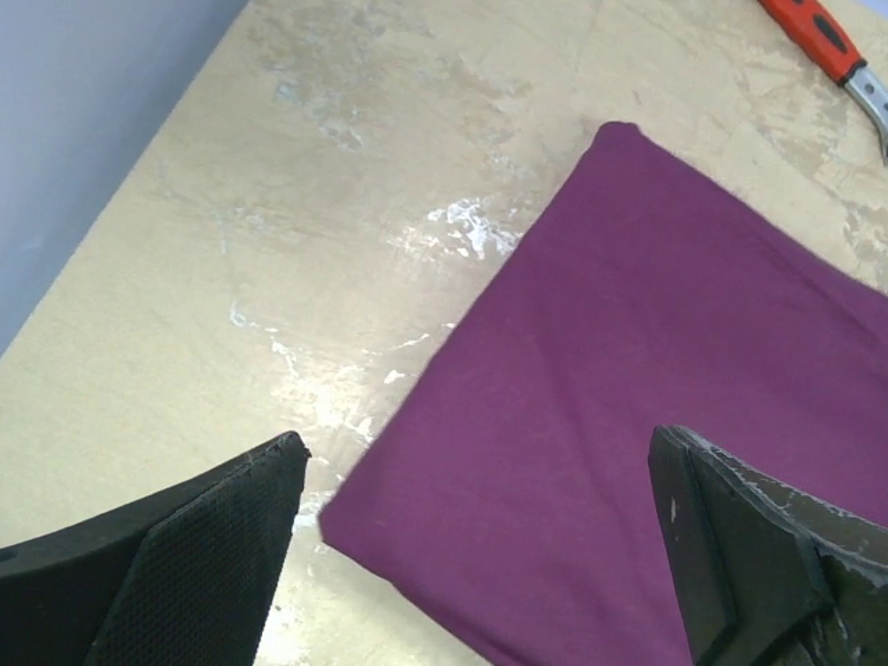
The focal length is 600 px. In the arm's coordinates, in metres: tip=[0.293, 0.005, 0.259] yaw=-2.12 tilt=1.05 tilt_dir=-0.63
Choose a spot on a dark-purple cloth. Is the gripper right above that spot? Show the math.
Dark-purple cloth: pixel (658, 315)
Where the gripper would land: (450, 450)
Gap right in the image ≈ 0.138 m
Gap up in the image ≈ 0.090 m
Image right, in the arm's axes = (cos(yaw), sin(yaw)) = (cos(-2.12), sin(-2.12)) = (-0.522, -0.853)
Image up, in the arm's axes = (-sin(yaw), cos(yaw)) = (0.853, -0.522)
Move = gap right × image right + gap up × image up = 0.138 × (-0.522, -0.853) + 0.090 × (0.853, -0.522) = (0.005, -0.165) m
Target = tip + move = (0.293, 0.005) + (0.005, -0.165) = (0.298, -0.160) m
Length of the move = √(0.005² + (-0.165)²) = 0.165 m
Lined up (within 0.02 m)? 0.165 ≥ 0.02, so no
